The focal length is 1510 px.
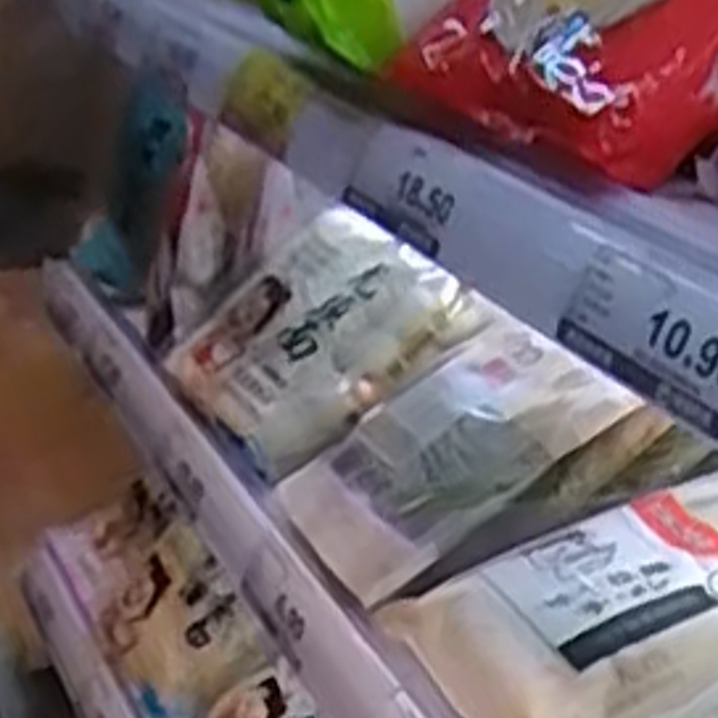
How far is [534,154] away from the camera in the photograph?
1.706 ft

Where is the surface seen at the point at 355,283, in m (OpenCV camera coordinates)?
(-0.002, -0.043, 0.865)

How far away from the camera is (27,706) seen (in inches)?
61.54

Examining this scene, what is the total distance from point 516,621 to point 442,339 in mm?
248

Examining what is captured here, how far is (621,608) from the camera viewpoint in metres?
0.62

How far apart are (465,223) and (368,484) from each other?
23.9cm

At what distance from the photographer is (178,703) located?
3.371 ft

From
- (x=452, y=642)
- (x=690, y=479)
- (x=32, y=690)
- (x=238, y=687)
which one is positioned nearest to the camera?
(x=452, y=642)

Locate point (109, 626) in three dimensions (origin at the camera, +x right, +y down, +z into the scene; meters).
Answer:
(-0.176, 0.190, 1.087)

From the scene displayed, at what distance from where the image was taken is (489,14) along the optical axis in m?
0.56

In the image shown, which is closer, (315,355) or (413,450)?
(413,450)

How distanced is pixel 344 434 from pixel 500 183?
0.32 m

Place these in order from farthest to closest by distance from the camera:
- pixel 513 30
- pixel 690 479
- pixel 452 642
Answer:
pixel 690 479, pixel 452 642, pixel 513 30

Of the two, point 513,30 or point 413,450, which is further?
point 413,450

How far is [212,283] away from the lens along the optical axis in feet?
3.12

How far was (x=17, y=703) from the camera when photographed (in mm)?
1576

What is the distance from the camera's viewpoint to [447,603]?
0.67 metres

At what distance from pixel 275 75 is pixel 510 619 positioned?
0.869 ft

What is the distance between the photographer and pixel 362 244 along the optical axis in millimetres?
880

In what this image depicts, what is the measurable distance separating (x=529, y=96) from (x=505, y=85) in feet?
0.05

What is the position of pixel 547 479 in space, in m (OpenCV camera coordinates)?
(0.089, 0.057, 0.705)

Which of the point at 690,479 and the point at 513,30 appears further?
the point at 690,479

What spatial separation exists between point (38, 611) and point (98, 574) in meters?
0.05
